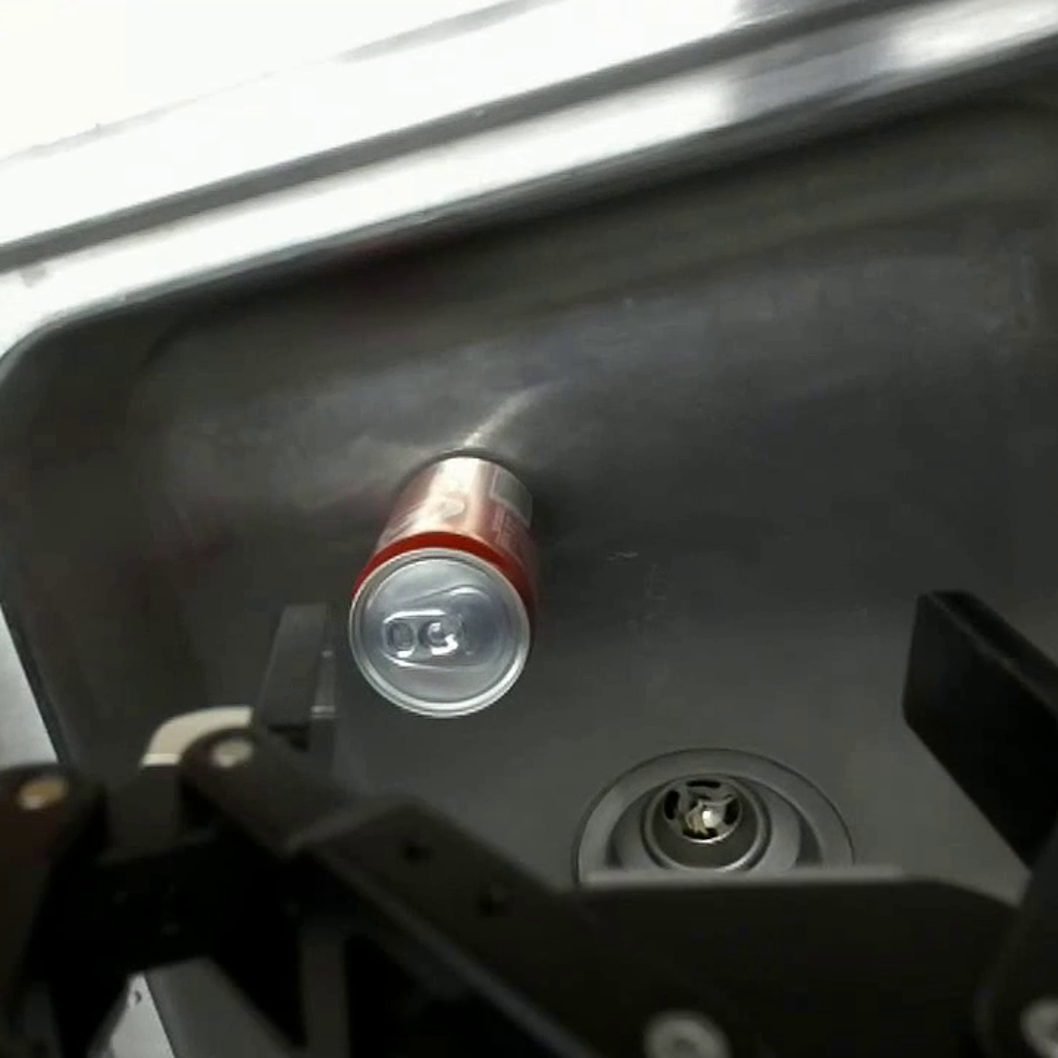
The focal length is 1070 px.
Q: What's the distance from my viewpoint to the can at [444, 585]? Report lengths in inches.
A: Around 12.4 inches
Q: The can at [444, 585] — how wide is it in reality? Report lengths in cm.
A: Around 5.1 centimeters
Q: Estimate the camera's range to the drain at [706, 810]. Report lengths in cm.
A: Around 44.3 centimeters
